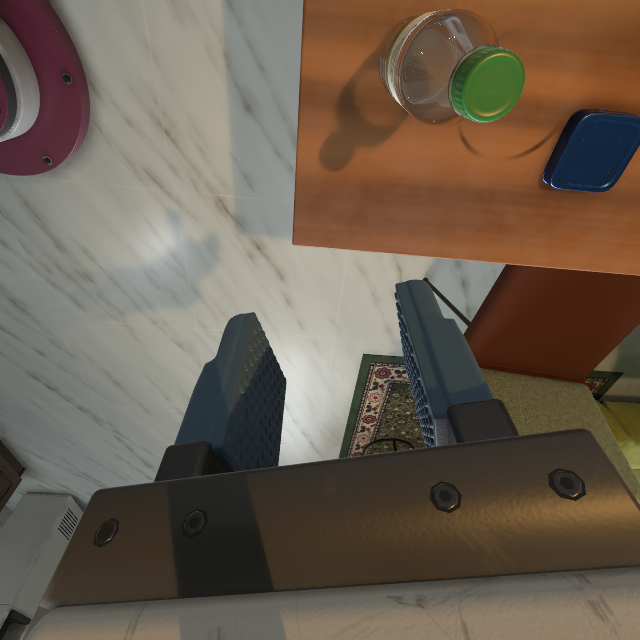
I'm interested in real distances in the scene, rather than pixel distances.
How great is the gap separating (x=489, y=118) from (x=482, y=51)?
30mm

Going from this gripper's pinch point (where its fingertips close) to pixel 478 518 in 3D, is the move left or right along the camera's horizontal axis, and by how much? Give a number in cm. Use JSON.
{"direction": "right", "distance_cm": 1.8}

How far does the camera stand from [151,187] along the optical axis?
1.17m

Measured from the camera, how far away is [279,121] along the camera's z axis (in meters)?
1.04

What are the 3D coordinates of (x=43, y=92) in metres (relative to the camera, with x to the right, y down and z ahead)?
(-0.747, -0.615, 0.962)

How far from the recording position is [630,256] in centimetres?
47.3

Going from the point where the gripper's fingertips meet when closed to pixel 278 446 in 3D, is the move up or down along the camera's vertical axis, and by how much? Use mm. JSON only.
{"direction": "down", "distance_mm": 37}

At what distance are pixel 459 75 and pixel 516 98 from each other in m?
0.03

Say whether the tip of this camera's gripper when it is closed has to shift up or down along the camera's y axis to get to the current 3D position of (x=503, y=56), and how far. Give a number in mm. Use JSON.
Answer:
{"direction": "up", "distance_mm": 129}

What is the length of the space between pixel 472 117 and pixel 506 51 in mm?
28

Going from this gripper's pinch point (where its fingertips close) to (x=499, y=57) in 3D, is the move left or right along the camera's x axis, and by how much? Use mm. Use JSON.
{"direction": "right", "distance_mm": 78}

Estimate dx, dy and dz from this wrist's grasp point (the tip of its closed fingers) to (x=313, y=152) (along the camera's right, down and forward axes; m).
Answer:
(-0.013, -0.192, 0.264)

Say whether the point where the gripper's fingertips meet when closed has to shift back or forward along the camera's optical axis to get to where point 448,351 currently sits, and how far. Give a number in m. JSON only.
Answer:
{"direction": "back", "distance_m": 0.044}

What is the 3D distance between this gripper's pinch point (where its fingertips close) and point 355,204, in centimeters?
33.7

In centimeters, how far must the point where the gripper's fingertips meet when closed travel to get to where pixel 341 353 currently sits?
151.9

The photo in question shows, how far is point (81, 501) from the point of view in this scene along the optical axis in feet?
8.62

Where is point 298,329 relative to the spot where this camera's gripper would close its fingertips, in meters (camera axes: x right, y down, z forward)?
(-0.099, 0.035, 1.419)

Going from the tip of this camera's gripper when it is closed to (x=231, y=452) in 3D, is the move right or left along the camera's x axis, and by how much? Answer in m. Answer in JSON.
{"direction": "left", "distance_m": 0.027}

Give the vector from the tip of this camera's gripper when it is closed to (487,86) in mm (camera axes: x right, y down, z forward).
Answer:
(76, -120, 43)

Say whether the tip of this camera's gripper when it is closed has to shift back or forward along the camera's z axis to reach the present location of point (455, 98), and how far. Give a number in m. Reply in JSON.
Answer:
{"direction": "forward", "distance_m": 0.054}
